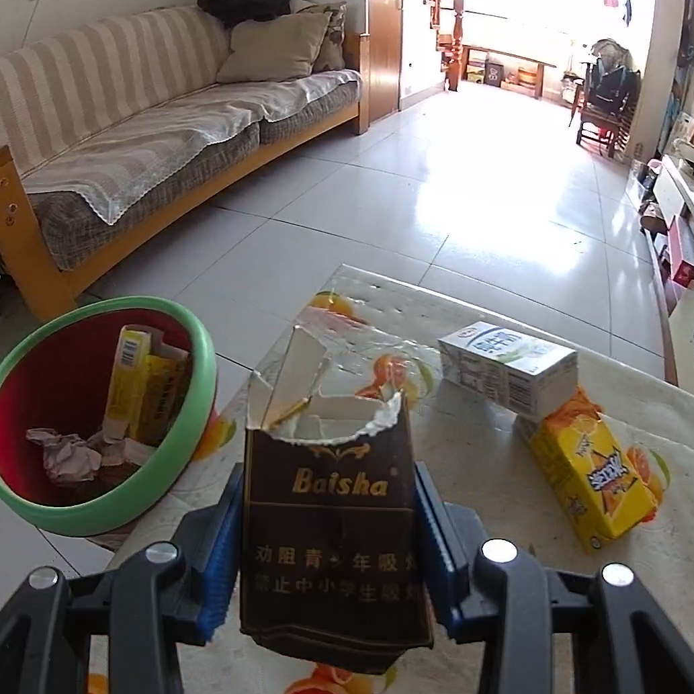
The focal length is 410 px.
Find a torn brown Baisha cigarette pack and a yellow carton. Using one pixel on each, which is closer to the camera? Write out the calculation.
Torn brown Baisha cigarette pack: pixel (331, 588), depth: about 9.0 cm
Yellow carton: pixel (600, 488), depth: about 23.7 cm
Depths: 9.0 < 23.7
Answer: torn brown Baisha cigarette pack
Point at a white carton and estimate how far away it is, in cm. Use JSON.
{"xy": [525, 373], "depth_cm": 25.4}
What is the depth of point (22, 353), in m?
0.342
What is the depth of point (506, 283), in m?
1.153
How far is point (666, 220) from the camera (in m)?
1.083
